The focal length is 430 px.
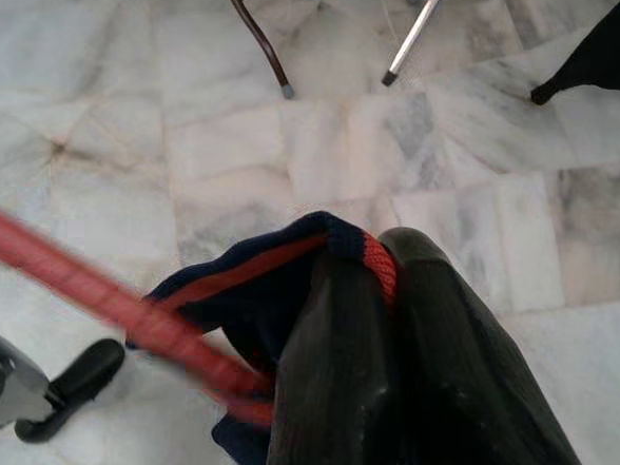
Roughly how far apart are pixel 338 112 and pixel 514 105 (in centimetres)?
42.6

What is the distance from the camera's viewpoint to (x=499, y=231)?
0.896 m

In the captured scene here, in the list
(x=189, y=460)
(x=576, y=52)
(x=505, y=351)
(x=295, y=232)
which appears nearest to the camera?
(x=505, y=351)

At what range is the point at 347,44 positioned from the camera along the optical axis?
3.447 feet

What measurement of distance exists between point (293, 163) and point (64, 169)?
47.3 centimetres

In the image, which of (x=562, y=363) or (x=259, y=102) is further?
(x=259, y=102)

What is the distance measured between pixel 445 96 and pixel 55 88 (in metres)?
0.889

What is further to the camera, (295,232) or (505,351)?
(295,232)

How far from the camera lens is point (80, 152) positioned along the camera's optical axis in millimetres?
913

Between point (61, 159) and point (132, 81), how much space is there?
0.765ft

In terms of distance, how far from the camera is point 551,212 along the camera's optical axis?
0.918 meters

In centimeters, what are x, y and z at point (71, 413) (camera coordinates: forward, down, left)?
(70.2, 29.3, 38.5)

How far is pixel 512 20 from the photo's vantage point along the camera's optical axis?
112.8cm

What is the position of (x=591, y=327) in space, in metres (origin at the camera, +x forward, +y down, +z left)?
(0.839, 0.189, -0.560)

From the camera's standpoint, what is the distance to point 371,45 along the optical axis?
1056 mm

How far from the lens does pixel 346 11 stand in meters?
1.093

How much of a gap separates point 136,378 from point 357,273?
79.1 centimetres

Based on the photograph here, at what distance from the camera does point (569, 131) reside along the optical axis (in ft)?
3.271

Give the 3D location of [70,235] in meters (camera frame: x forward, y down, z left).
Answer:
(0.851, 0.006, 0.469)

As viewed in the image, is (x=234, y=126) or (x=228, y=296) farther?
(x=234, y=126)

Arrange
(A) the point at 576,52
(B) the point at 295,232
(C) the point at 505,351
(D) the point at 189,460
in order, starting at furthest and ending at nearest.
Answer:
(A) the point at 576,52 > (D) the point at 189,460 > (B) the point at 295,232 > (C) the point at 505,351

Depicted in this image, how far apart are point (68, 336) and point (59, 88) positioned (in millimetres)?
555

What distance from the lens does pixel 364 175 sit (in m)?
0.925
